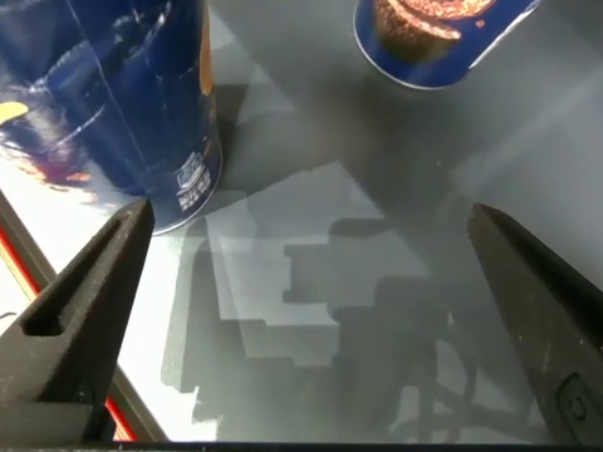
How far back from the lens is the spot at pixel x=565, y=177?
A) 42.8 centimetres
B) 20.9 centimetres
B
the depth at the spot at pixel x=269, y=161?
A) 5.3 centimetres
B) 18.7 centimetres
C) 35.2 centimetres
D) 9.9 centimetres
B
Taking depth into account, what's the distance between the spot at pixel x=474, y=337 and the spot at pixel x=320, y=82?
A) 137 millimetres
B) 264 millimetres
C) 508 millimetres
A
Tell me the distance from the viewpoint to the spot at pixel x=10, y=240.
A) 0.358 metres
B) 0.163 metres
B
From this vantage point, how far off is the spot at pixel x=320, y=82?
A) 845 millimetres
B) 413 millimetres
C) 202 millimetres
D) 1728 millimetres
C
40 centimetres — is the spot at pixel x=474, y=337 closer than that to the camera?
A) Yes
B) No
A
